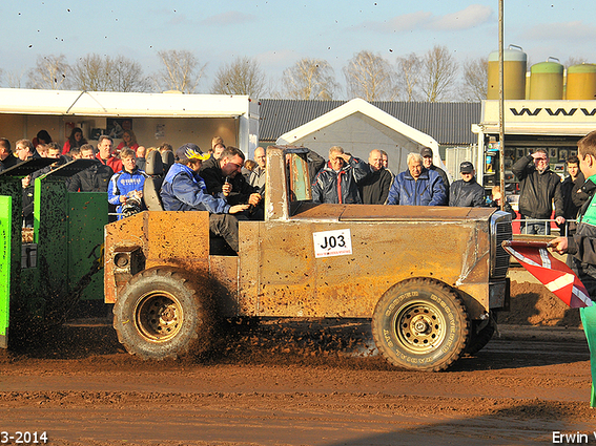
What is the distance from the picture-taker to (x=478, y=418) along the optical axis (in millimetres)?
4898

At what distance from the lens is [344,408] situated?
5077mm

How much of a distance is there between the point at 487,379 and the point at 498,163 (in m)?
12.5

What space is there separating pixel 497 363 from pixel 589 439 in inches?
86.5

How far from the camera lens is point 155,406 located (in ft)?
16.9

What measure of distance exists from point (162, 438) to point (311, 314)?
2.20 meters

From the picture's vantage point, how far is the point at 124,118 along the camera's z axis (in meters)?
15.6

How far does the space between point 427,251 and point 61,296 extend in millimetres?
4018

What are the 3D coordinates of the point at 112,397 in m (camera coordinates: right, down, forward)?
(-1.42, 1.33, 5.32)

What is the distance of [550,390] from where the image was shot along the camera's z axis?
18.6 ft

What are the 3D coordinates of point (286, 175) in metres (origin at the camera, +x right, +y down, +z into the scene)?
(-0.11, -0.44, 6.48)

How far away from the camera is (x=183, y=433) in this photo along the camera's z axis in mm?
4538

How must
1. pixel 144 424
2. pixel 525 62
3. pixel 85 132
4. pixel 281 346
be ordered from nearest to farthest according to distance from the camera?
pixel 144 424
pixel 281 346
pixel 85 132
pixel 525 62

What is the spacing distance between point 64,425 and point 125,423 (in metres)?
0.40

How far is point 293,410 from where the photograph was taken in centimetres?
506

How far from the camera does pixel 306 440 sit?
4433mm

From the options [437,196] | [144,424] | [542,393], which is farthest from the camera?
[437,196]

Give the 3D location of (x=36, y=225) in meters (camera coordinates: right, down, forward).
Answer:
(-2.79, 0.02, 7.41)

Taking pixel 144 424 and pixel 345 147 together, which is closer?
pixel 144 424

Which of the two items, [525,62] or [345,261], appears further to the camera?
[525,62]

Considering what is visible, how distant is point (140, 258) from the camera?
6740 mm

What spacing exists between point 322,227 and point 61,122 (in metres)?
12.0
